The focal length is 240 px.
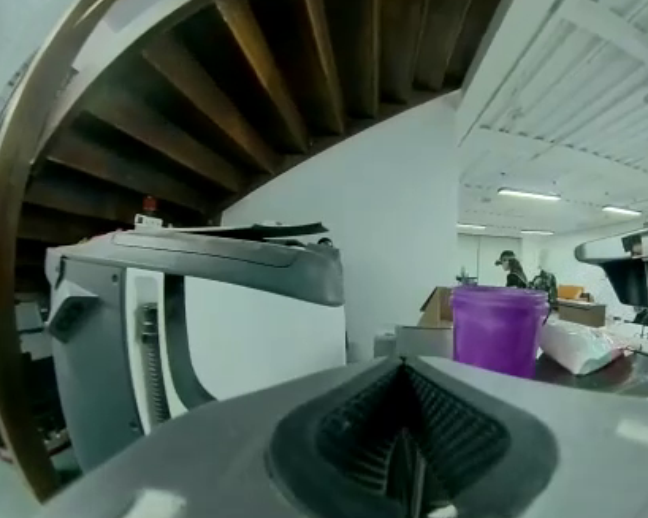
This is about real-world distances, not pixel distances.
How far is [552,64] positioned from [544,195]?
269.7 centimetres

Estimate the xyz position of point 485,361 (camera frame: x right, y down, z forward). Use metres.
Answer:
(0.226, 0.161, 0.285)

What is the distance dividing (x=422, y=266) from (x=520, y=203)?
3.51 meters

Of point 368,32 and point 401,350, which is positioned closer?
point 401,350

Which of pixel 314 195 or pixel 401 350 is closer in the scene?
pixel 401 350

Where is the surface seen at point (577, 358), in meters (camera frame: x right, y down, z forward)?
(0.435, 0.202, 0.260)

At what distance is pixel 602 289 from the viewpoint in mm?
2798

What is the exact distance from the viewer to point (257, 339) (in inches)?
15.22

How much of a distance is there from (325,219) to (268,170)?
1.706 feet

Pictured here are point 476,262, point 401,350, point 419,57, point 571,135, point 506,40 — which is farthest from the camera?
point 476,262

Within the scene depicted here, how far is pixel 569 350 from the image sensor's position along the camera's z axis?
0.28 meters

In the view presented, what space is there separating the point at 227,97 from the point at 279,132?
0.40m

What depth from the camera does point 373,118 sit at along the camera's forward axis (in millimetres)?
1537

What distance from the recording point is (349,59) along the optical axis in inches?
40.54

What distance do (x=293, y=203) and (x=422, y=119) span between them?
1.16m

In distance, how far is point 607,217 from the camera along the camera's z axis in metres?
2.66

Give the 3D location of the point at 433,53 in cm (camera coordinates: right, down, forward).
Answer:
(60.3, -132.2, 108.9)

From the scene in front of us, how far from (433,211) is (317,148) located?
0.96 m

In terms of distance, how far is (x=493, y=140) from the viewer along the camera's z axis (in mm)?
2071

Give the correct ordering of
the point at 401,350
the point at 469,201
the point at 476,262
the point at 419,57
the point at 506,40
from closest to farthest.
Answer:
the point at 401,350 → the point at 506,40 → the point at 419,57 → the point at 469,201 → the point at 476,262

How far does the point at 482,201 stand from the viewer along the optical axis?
3.64 metres

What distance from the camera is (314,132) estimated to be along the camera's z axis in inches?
62.91

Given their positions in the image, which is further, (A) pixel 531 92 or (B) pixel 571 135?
(B) pixel 571 135
